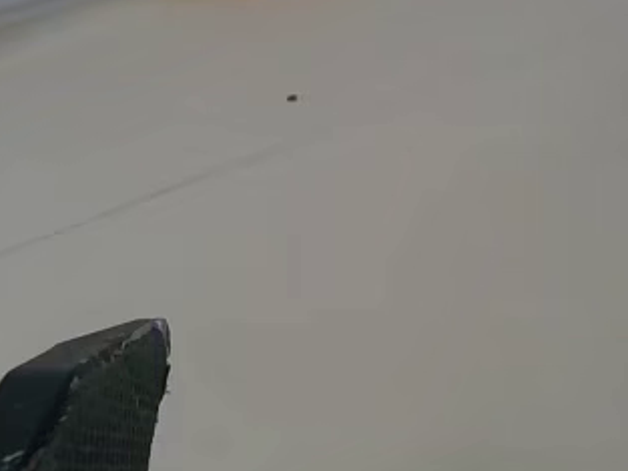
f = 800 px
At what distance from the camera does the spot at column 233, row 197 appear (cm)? 27.9 cm
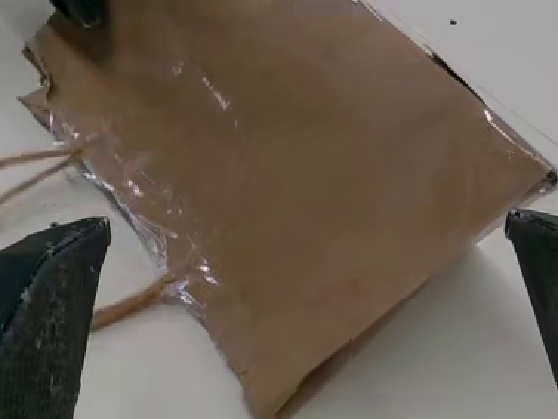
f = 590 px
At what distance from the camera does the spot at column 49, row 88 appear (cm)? 26.5 cm
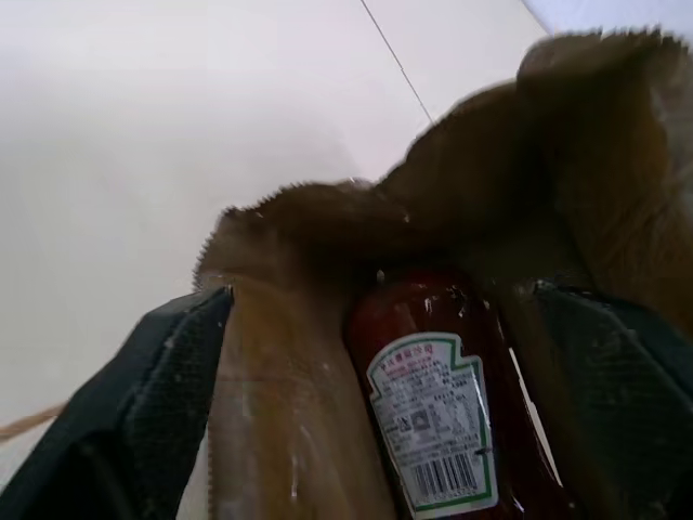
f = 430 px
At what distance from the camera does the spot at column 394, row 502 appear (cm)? 15.9 cm
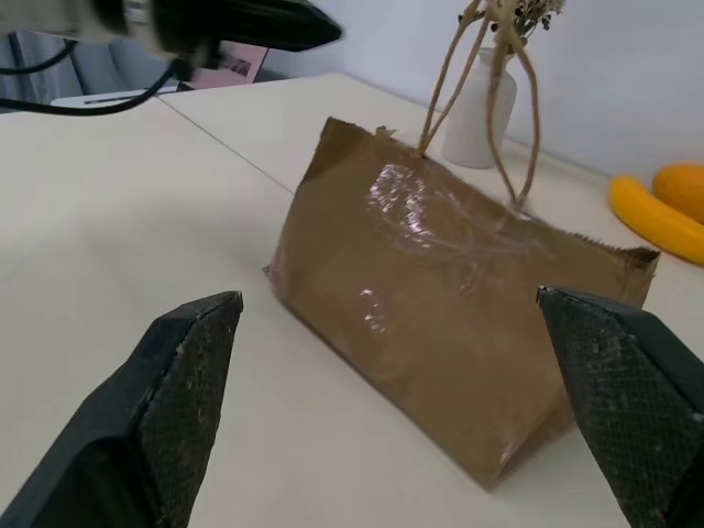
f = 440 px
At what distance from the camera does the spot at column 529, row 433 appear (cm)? 20.7 cm
